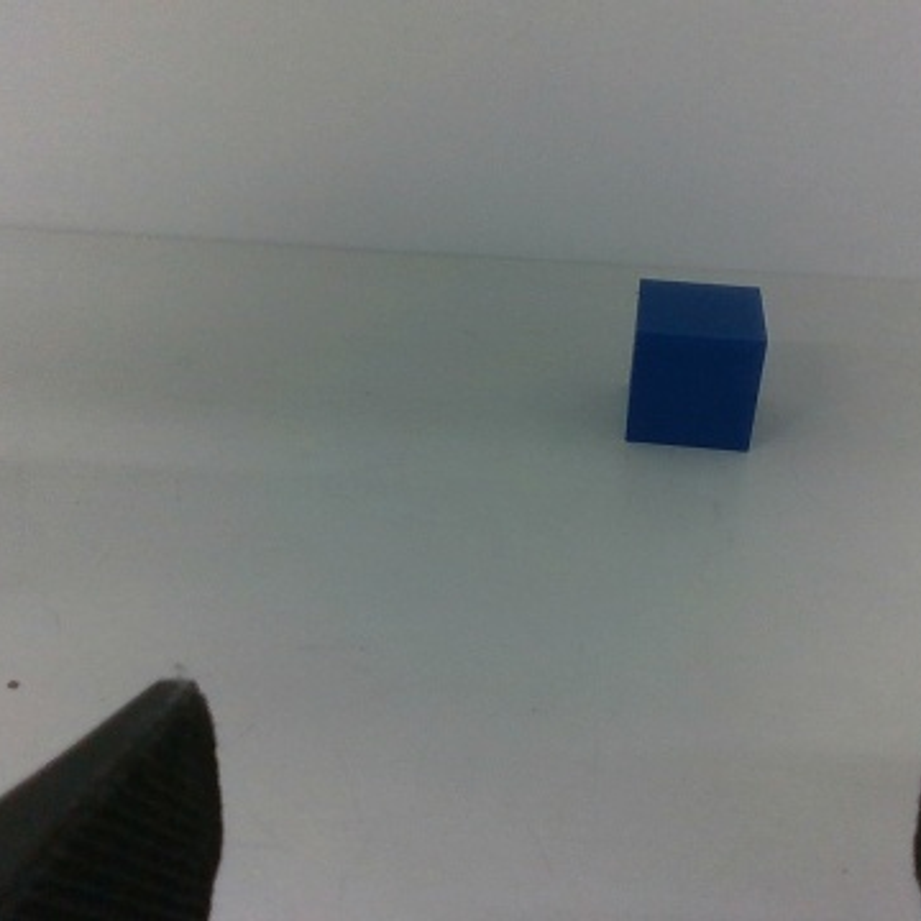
Can the hand, opened 3 cm, get around the blue cube? (yes/no)
Answer:
no
how far away is the blue cube from the camera in this shot
No need to be exact.
Answer:
The blue cube sits about 45 cm away.
